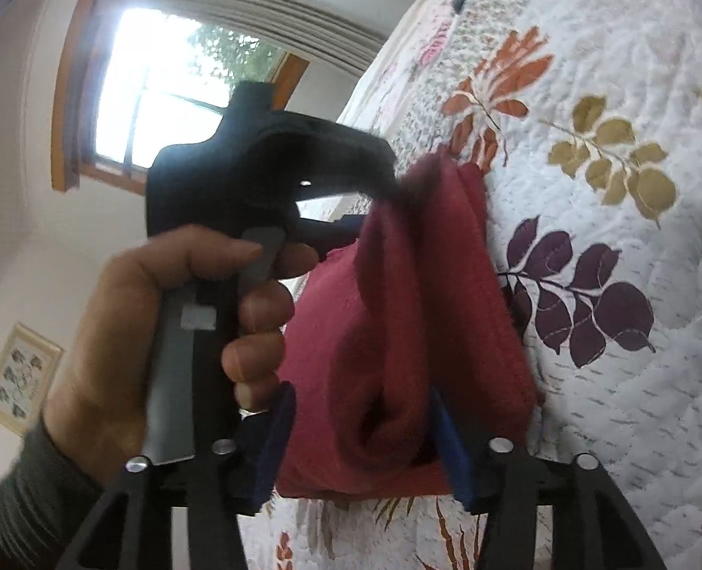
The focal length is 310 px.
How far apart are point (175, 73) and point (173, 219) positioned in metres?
2.31

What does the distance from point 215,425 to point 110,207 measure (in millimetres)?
2769

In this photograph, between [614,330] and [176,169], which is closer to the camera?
[614,330]

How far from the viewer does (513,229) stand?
0.489ft

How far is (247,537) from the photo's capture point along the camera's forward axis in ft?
1.24

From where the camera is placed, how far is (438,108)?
1.036ft

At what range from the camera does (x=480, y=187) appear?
18.9cm

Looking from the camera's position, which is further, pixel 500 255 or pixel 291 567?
pixel 291 567

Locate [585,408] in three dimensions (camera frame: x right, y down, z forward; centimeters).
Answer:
(8.3, 4.2, 7.9)

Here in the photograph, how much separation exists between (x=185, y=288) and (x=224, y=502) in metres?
0.09

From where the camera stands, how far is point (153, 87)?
5.033 feet

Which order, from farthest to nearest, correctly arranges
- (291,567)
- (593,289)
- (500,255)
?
(291,567) → (500,255) → (593,289)

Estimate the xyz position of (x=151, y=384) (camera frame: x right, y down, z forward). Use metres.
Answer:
(-0.073, 0.034, 0.091)

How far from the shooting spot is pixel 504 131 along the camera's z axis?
183mm

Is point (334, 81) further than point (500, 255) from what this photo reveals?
Yes

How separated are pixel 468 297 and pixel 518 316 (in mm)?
25

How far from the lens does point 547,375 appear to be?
0.10 m

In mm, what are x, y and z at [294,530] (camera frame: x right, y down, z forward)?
(-61, 254, 245)

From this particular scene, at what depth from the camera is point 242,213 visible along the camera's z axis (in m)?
0.13

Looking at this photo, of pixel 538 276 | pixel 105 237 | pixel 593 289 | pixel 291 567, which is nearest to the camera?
pixel 593 289

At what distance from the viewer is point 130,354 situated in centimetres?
8.7

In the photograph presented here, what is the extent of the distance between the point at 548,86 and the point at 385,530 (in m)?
0.30

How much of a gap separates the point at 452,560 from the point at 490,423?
7.3cm
